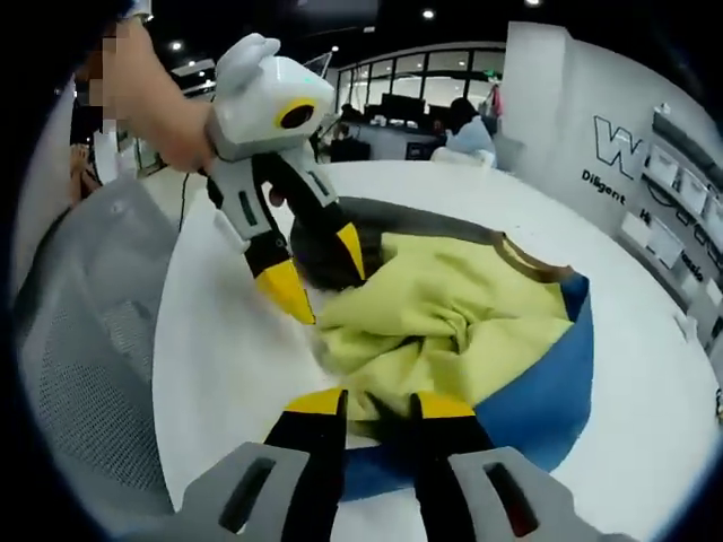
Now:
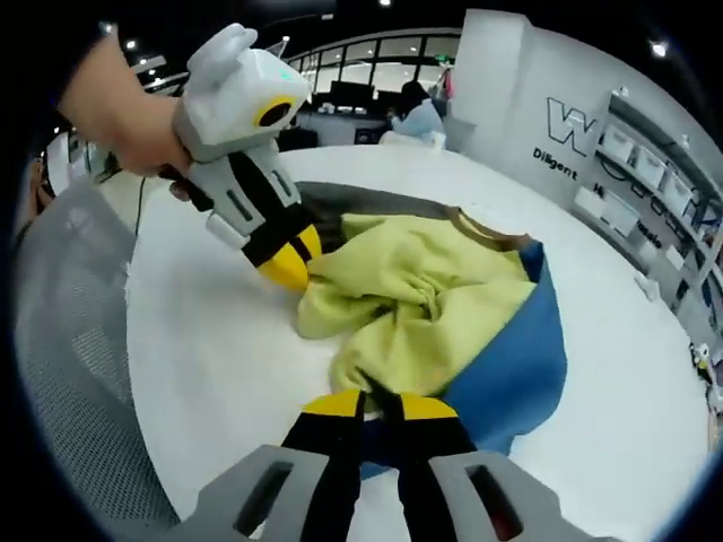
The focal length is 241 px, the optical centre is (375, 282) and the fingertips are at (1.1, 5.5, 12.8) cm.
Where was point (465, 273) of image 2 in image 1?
[501, 305]
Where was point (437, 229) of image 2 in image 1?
[478, 255]
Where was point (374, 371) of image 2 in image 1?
[385, 397]
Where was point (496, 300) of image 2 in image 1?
[527, 337]
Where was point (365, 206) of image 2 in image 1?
[405, 225]
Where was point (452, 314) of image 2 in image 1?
[478, 348]
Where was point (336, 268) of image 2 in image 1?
[362, 291]
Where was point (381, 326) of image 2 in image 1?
[403, 355]
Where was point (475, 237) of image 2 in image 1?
[516, 266]
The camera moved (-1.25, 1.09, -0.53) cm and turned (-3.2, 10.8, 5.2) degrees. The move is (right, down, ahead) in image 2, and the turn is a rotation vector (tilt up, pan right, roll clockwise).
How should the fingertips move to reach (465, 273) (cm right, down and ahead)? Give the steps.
Match in image 1: (501, 305)
Lens distortion: too large to triangulate
Depth by eye ≈ 24.5 cm
Right of the camera ≈ 9.7 cm
Down from the camera ≈ -1.0 cm
From the fingertips = (right, down, depth) - fingertips = (9.7, -1.0, 24.5) - (1.1, 5.5, 12.8) = (8.6, -6.5, 11.7) cm
Between the fingers? no
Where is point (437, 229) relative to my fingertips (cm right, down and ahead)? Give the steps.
Match in image 1: (478, 255)
Lens distortion: too large to triangulate
Depth by eye ≈ 31.1 cm
Right of the camera ≈ 8.4 cm
Down from the camera ≈ -7.2 cm
From the fingertips = (right, down, depth) - fingertips = (8.4, -7.2, 31.1) - (1.1, 5.5, 12.8) = (7.3, -12.7, 18.3) cm
Between the fingers? no
